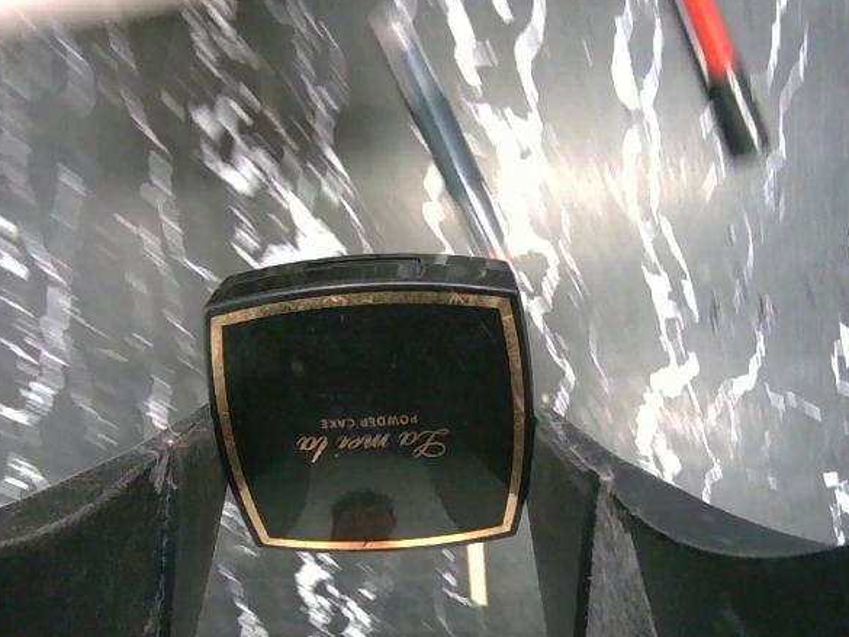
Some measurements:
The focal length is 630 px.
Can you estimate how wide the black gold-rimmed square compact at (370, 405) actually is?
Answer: About 2.5 in.
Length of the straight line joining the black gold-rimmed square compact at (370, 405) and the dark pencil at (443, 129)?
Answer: About 7.6 in.
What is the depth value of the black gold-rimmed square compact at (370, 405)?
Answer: About 5.0 in.
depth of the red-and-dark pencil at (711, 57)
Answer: About 10.4 in.
